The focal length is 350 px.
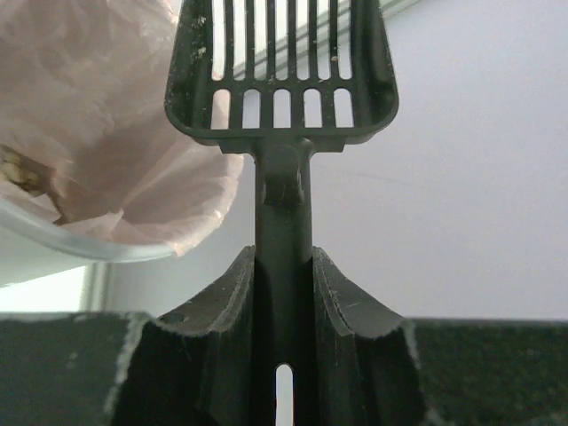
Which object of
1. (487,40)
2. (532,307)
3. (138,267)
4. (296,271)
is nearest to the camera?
(296,271)

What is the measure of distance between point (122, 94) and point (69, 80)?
4.9 cm

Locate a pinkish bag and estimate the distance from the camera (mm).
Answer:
[98,116], 355 mm

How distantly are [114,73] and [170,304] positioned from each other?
0.27 m

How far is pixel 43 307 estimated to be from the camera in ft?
1.30

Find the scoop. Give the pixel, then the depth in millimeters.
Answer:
(282, 72), 173 millimeters

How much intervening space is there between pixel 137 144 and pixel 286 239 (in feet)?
0.94

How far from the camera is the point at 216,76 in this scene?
0.18 m

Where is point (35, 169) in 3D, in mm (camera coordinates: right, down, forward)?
(-263, -48, 359)

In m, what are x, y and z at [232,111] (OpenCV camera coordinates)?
(-0.026, -0.050, 0.166)

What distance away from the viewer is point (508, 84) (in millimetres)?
316

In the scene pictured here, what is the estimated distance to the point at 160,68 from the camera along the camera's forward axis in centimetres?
32.9

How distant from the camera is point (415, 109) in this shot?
355 millimetres

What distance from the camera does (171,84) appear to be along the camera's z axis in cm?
15.1

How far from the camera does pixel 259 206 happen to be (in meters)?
0.13

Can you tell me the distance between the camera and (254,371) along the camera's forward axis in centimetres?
11.4

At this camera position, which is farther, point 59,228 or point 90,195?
point 90,195

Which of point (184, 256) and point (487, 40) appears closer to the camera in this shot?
point (487, 40)

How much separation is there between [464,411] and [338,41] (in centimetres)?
18.0
